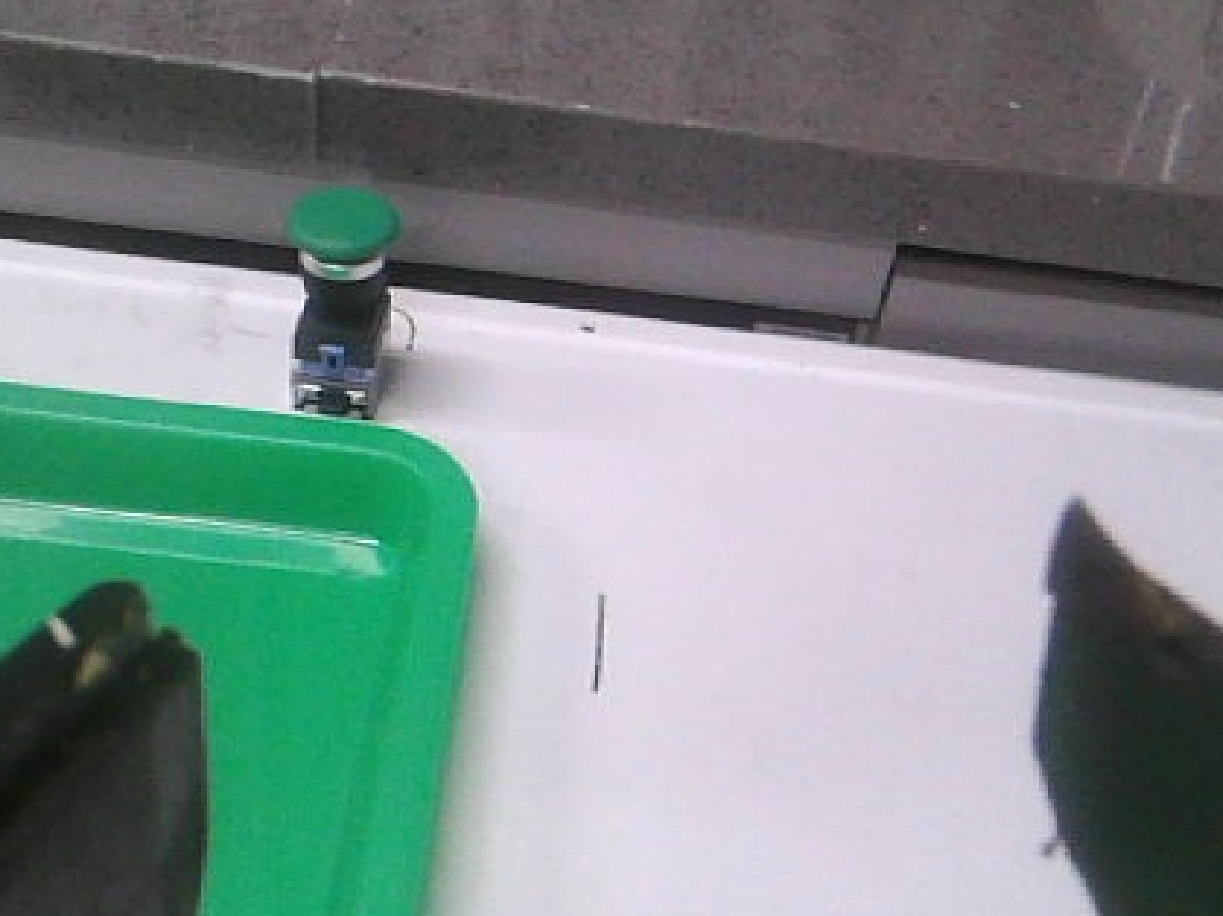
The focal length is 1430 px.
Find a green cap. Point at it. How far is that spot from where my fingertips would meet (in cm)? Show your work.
Where the fingertips would meet: at (616, 675), depth ≈ 11.7 cm
Green cap: at (345, 226), depth ≈ 48.1 cm
Forward = object depth - fingertip depth = 48.1 - 11.7 = 36.4 cm
Right of the fingertips ≈ -8.1 cm
Down from the fingertips ≈ -5.0 cm
Total distance = sqrt(forward^2 + right^2 + down^2) = sqrt(36.4^2 + (-8.1)^2 + (-5.0)^2) = 37.6 cm
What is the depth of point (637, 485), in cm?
50.2
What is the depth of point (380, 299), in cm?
49.9
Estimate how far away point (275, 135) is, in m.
0.534
